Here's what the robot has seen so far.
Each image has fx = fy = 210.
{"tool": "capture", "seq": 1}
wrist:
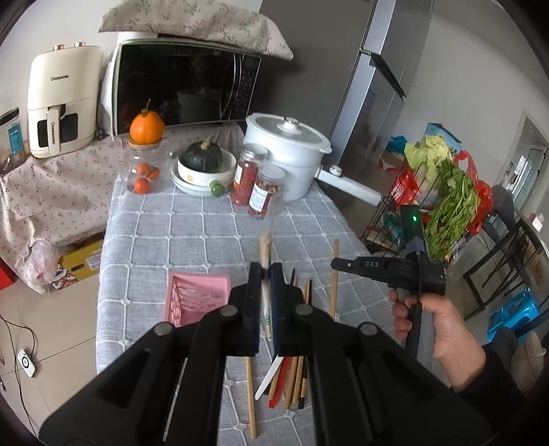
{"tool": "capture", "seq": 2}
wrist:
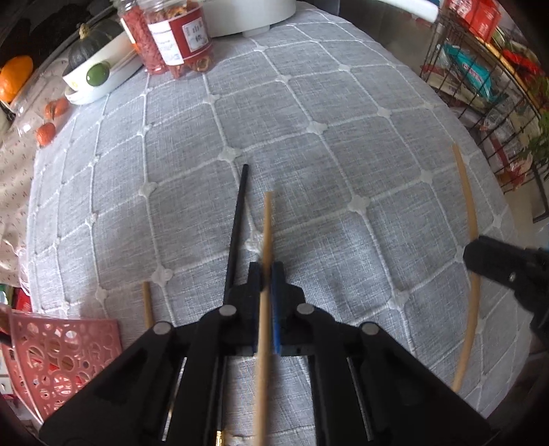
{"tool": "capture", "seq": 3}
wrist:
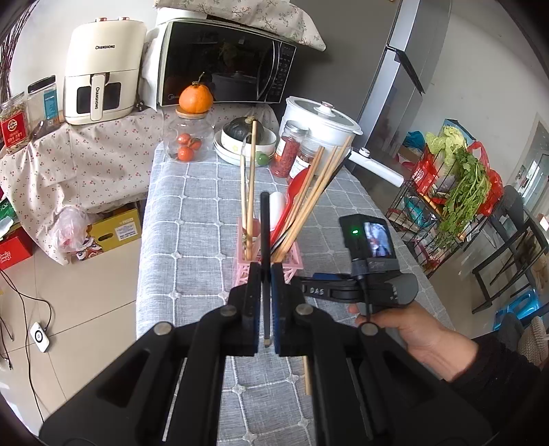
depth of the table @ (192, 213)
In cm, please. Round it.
38 centimetres
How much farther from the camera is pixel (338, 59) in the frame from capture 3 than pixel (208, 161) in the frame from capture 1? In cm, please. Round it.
15 centimetres
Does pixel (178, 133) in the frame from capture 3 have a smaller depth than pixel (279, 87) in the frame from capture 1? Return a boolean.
True
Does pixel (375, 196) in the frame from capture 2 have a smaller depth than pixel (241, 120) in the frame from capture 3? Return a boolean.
True
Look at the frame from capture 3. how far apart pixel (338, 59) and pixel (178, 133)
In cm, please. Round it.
67 centimetres
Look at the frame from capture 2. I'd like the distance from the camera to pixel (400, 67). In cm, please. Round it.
17 centimetres
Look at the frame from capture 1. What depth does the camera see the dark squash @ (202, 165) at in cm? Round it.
47 centimetres
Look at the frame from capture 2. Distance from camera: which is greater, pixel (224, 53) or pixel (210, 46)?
Pixel (224, 53)
